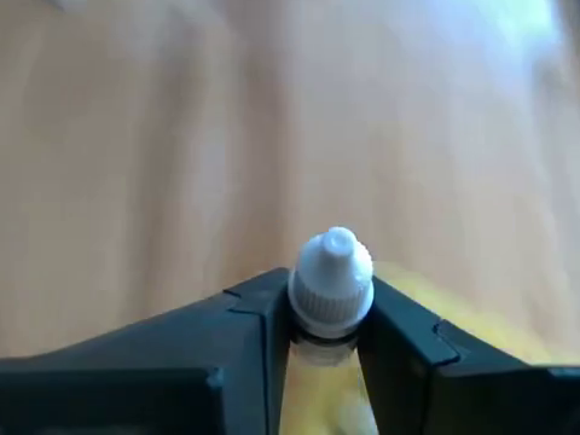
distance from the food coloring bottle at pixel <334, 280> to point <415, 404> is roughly 26 mm
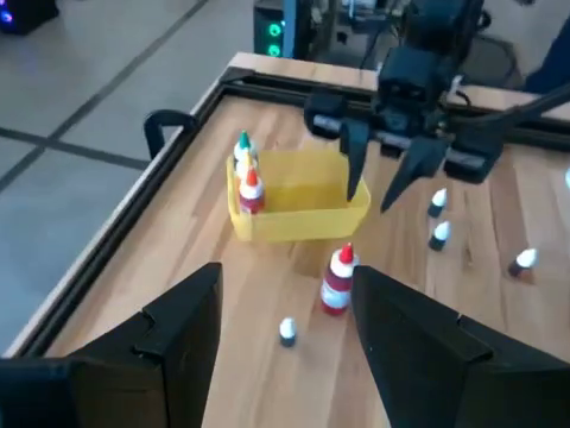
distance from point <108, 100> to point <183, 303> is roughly 2565 mm
